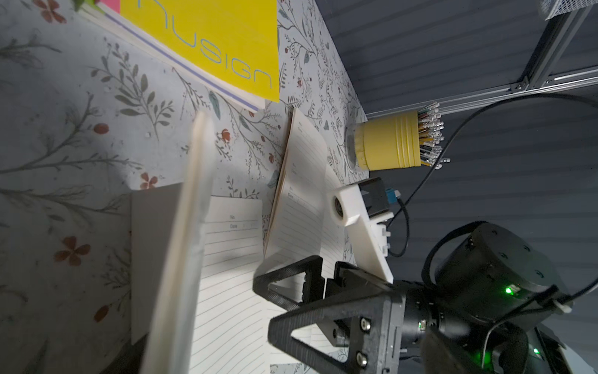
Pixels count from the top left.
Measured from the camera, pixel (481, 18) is 558 millimeters away.
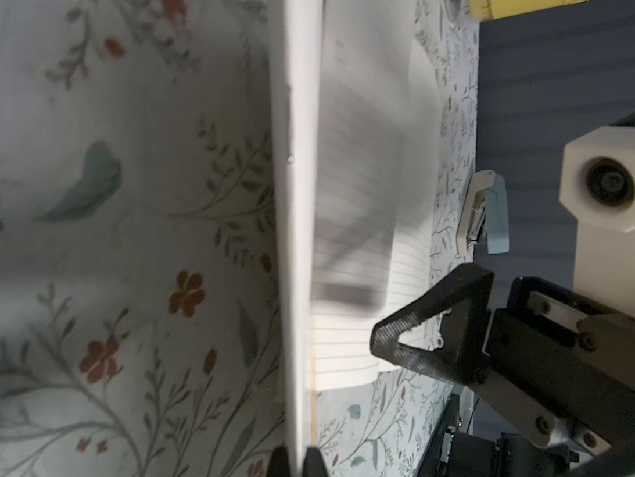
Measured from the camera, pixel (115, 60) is 113 millimeters away.
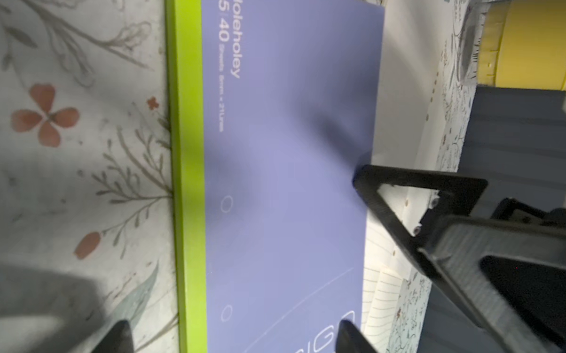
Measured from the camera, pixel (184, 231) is 109 millimeters away.
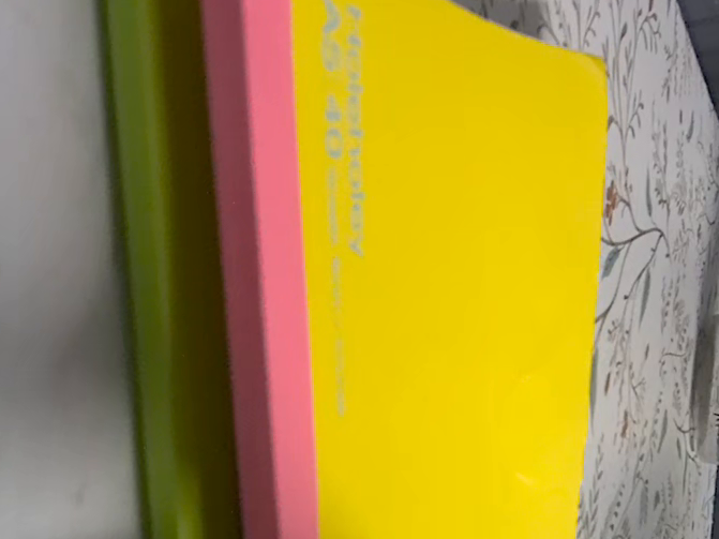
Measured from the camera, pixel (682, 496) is 519 millimeters away.
